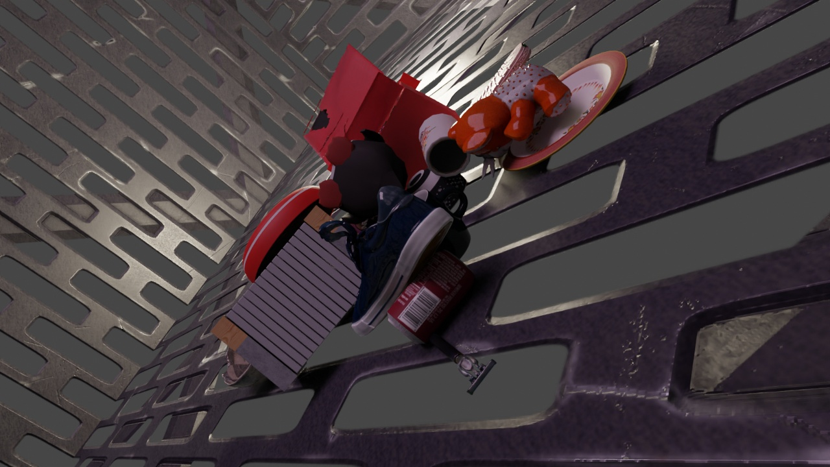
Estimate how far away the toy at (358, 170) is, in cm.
103.2
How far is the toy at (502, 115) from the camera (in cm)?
89.0
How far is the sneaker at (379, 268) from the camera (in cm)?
80.3
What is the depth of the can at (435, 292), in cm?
75.0
